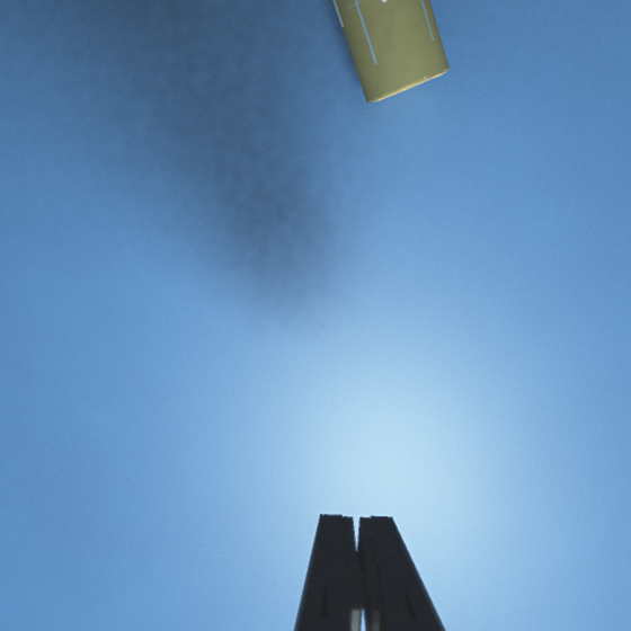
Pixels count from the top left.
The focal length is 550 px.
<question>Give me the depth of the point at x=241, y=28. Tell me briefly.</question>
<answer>0.12 m.</answer>
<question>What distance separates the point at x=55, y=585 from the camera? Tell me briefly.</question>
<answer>Maybe 0.16 m.</answer>
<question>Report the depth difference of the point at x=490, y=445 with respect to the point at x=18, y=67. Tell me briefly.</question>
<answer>The gap is 0.03 m.</answer>
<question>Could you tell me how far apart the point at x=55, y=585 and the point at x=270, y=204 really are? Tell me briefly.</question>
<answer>Somewhere around 0.13 m.</answer>
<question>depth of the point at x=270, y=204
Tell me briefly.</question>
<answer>Looks like 0.13 m.</answer>
